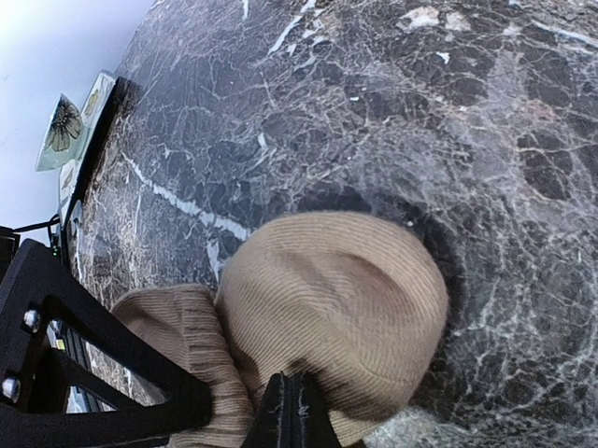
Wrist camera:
The depth at the tan sock at [336, 299] is 84 mm.
The depth at the spot at pixel [280, 411] is 71 mm.
The image puts the spot at pixel [248, 295] at a depth of 107 mm.
In this photo, of the spot at pixel [217, 355] and the spot at pixel [121, 393], the one closer to the camera is the spot at pixel [217, 355].
The range from the camera to the spot at pixel [304, 422] is 66 mm.
Going straight from the tan sock at [336, 299] to the spot at pixel [242, 161] covers 82 mm.
